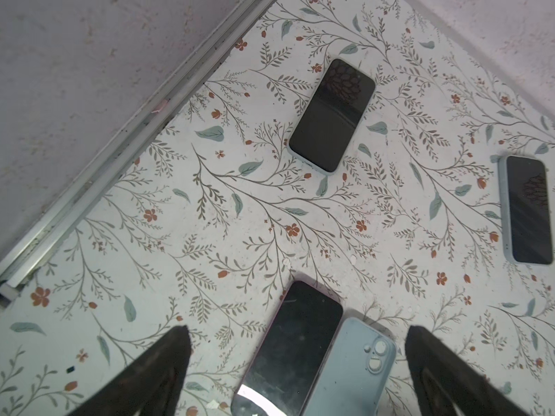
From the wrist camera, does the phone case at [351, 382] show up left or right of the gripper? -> Right.
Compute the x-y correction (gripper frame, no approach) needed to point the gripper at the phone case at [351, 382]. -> 6 cm to the right; 21 cm down.
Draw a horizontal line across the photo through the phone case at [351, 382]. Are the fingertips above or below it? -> Above.
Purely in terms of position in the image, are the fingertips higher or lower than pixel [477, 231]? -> Lower.
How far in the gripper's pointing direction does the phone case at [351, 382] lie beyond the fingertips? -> 10 cm.
